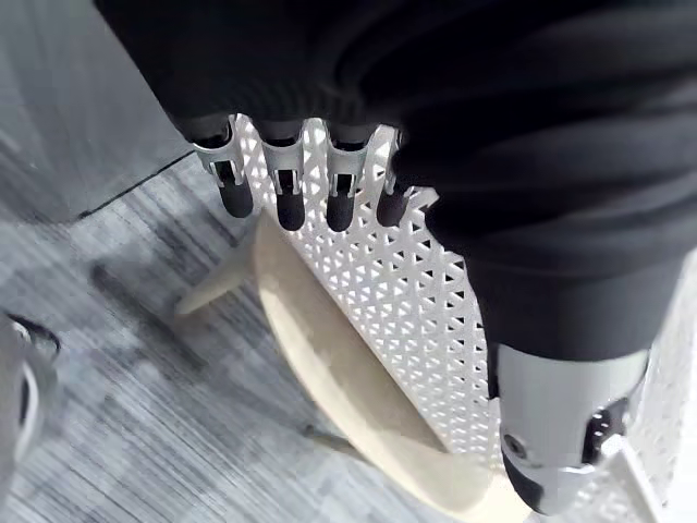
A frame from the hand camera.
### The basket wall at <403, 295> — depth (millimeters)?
approximately 205 millimeters

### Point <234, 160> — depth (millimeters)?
approximately 127 millimeters

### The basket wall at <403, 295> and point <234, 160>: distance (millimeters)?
approximately 124 millimeters

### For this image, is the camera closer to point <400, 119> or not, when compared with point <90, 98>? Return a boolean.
true

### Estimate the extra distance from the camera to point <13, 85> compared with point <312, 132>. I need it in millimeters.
approximately 149 millimeters

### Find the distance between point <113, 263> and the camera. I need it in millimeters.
approximately 498 millimeters

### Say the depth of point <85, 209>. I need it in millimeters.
approximately 483 millimeters

